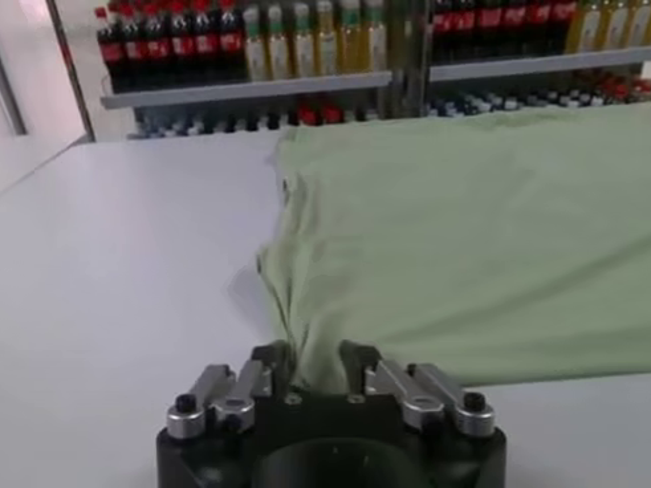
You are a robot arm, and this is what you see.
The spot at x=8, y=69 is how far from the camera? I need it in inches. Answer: Around 68.2 inches
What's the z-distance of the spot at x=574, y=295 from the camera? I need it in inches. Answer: Around 12.2 inches
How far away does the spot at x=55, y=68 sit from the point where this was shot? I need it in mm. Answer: Around 1742 millimeters
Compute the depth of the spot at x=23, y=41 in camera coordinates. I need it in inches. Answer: Around 66.0 inches
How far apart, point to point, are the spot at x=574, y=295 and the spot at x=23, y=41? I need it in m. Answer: Around 2.138 meters
